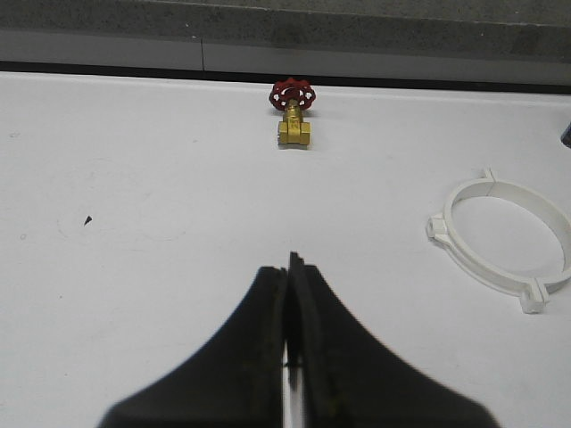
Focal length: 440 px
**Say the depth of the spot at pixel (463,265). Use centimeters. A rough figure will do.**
38 cm.

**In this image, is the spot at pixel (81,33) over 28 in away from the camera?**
No.

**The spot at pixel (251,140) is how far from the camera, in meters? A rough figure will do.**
0.48 m.

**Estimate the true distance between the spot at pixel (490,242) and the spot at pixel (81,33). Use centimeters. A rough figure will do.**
49 cm.

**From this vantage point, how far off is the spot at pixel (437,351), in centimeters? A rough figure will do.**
33 cm.

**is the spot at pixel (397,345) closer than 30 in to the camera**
Yes.

